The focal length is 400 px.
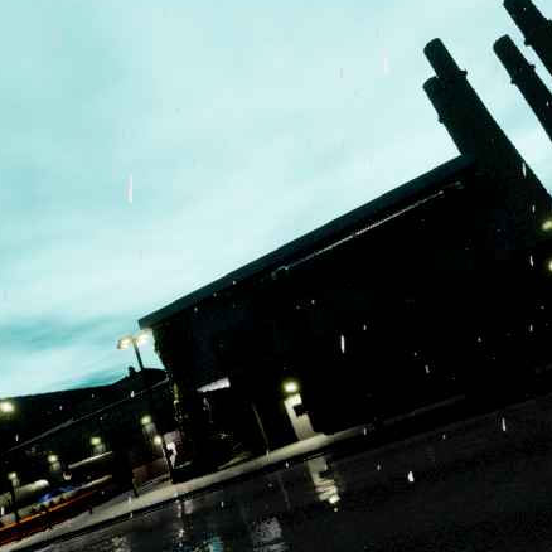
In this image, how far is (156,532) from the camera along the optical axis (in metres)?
14.4

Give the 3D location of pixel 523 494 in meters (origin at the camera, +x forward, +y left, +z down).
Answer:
(6.87, -4.12, 3.70)

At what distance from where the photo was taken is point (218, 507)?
1477cm

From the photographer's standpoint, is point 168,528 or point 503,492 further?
point 168,528

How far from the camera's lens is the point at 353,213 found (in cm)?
2293

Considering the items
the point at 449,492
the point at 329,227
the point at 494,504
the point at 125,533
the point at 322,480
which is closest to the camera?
the point at 494,504

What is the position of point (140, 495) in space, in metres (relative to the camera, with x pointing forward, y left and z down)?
(27.56, 9.71, 15.76)

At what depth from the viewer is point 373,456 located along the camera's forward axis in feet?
44.7

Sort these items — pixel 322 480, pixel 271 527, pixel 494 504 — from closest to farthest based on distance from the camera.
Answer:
pixel 494 504 < pixel 271 527 < pixel 322 480

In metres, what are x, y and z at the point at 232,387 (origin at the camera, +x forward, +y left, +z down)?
(24.22, 2.73, 6.91)

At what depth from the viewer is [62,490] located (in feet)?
112

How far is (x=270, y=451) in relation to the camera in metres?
23.0

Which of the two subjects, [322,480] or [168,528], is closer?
[322,480]

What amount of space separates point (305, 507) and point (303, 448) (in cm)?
947

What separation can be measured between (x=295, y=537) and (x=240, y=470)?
492 inches

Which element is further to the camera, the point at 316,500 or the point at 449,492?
the point at 316,500

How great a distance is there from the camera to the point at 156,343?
26.3 meters

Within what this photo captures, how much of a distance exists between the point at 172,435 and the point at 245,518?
28.5m

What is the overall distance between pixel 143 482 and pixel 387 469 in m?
32.8

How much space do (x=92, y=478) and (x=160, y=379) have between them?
437 inches

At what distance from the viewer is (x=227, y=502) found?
49.5 ft

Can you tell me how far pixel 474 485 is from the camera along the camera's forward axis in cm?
800

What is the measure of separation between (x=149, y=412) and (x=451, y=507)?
3385 centimetres
